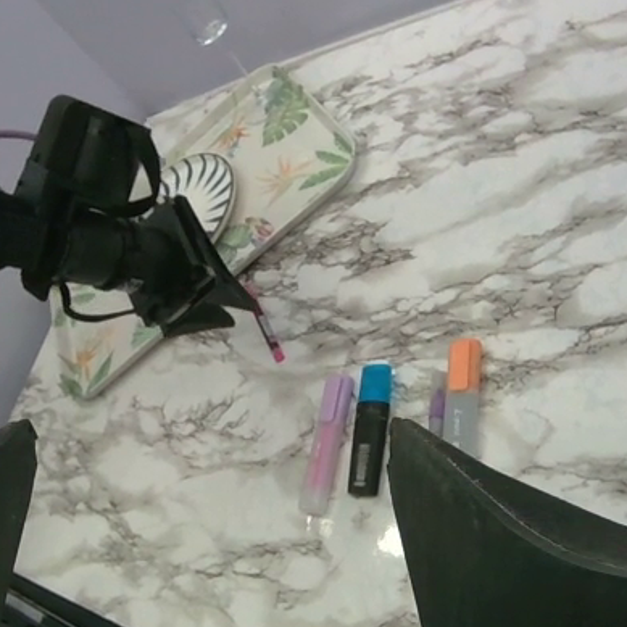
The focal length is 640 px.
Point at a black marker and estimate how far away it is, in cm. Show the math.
Position in the image: (376, 384)
Opposite edges: (363, 495), (378, 363)
Span in the image = √((378 − 363)² + (495 − 363)²) = 133 px
Physical span ≈ 10.6 cm
Distance = focal length × physical span ÷ span in the image = 640 × 10.6 ÷ 133 = 51.0 cm
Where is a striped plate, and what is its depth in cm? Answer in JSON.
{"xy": [200, 178], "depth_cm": 80.7}
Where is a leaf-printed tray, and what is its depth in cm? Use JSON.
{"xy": [289, 153], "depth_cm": 73.6}
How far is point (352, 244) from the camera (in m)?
0.61
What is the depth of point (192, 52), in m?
0.91
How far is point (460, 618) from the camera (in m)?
0.10
